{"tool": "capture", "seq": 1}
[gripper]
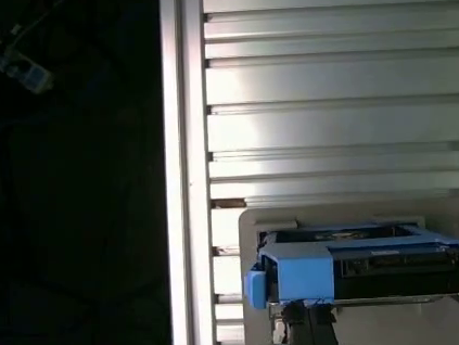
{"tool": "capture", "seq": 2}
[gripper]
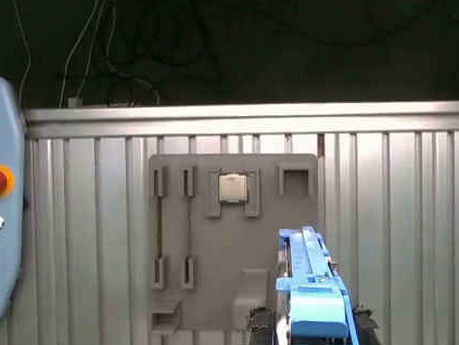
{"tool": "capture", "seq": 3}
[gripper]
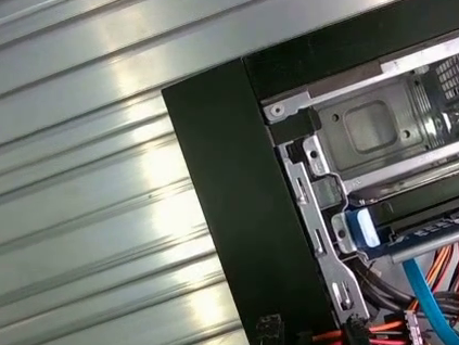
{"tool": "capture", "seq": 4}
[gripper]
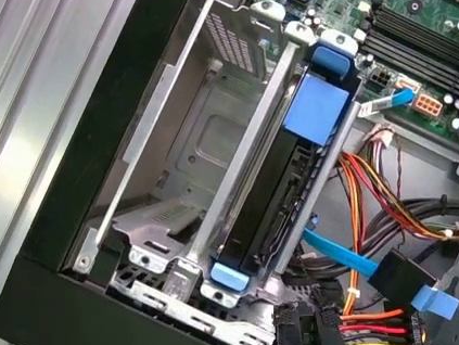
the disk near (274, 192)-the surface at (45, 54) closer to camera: The disk near (274, 192).
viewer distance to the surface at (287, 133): 19.5 cm.
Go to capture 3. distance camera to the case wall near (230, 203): 17.1 cm.
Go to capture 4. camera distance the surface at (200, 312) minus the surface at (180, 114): -14.1 cm.
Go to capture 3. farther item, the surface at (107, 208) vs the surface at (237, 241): The surface at (107, 208).
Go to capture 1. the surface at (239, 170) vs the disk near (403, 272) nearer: The disk near (403, 272).
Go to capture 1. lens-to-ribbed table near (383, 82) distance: 34.8 cm.
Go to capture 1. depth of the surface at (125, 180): 123.4 cm.
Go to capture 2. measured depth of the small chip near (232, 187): 51.5 cm.
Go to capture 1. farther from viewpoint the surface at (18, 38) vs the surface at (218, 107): The surface at (18, 38).
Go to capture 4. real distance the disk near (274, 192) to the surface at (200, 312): 6.1 cm.
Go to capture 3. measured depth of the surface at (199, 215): 35.1 cm.
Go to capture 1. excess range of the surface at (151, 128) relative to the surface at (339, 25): 87.7 cm.
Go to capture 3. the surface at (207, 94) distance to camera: 17.2 cm.
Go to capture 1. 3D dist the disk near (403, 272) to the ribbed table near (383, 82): 20.1 cm.
